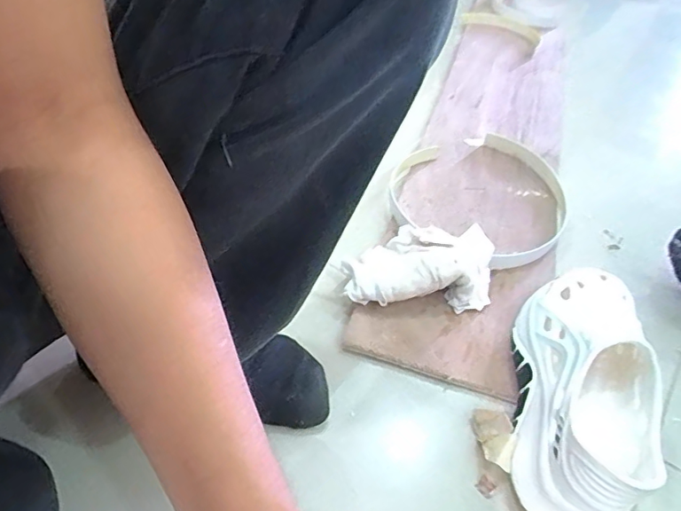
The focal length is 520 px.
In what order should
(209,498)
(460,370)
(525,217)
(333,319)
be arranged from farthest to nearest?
(525,217), (333,319), (460,370), (209,498)

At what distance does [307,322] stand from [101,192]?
35.8 cm

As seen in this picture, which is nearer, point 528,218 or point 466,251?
point 466,251

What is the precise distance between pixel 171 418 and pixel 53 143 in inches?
4.56

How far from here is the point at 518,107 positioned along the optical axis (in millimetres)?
903

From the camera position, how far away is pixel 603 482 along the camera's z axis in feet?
1.187

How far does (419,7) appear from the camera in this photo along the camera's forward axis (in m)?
0.225

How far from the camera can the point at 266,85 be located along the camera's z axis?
0.231 m

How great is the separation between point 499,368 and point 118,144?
0.413m

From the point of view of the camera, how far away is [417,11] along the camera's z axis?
22.5 centimetres

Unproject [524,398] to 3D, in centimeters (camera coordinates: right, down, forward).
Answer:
(16.8, 13.0, 47.0)

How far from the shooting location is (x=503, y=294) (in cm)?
57.2

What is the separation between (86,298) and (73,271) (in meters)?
0.012

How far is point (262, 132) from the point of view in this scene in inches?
9.86

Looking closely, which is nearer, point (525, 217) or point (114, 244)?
point (114, 244)

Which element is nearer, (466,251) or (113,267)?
(113,267)

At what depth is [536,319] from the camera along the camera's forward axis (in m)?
0.504

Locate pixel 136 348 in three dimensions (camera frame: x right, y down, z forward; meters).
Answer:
(-0.079, 0.036, 0.199)

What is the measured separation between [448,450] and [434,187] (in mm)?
367

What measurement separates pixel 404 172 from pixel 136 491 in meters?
0.513

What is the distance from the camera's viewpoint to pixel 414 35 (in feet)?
0.766

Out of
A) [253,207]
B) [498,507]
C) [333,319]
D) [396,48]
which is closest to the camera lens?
[396,48]

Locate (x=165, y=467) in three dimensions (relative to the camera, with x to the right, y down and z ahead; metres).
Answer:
(-0.069, 0.084, 0.203)
